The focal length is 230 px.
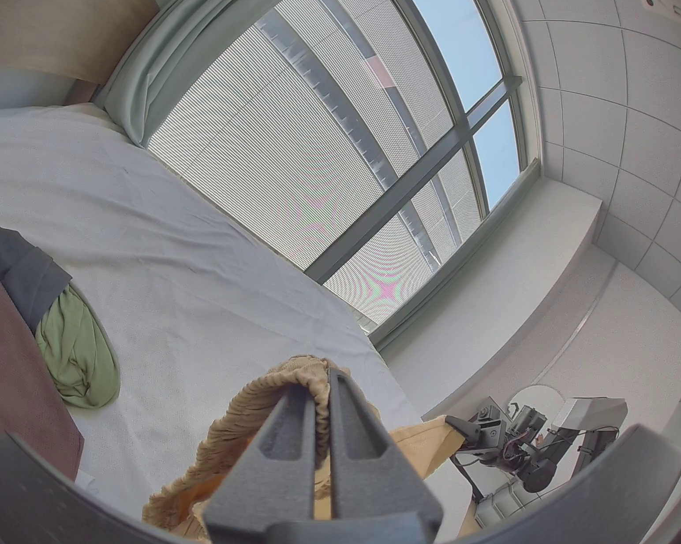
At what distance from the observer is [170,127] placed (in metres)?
0.733

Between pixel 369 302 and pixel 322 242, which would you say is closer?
pixel 322 242

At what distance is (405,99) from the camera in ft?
4.007

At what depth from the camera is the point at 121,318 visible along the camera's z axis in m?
0.256

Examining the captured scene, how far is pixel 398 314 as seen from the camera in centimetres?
211.1

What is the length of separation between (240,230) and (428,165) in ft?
4.376

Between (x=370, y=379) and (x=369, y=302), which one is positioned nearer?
(x=370, y=379)

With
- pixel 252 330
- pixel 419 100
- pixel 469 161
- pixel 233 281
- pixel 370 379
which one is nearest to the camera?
pixel 252 330

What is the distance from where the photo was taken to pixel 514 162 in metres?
2.052

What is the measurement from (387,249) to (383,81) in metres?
1.164

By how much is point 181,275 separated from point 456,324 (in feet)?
6.994

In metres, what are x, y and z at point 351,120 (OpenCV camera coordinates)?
(0.081, -0.871, 1.156)

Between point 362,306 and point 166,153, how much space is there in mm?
1766

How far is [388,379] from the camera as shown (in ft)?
3.869

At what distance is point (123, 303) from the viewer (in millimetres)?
273

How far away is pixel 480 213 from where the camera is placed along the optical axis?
2148mm

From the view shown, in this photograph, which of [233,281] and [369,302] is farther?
[369,302]

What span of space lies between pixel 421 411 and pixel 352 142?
2135 mm

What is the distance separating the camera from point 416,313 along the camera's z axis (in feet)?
7.021

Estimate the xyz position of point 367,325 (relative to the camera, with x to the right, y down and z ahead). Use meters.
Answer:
(0.255, 0.509, 2.157)

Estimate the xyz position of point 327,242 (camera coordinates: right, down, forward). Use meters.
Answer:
(-0.088, -0.213, 1.608)

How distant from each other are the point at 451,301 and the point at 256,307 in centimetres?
194.0

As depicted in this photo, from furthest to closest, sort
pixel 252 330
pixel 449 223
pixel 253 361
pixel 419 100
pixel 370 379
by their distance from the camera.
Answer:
pixel 449 223, pixel 419 100, pixel 370 379, pixel 252 330, pixel 253 361
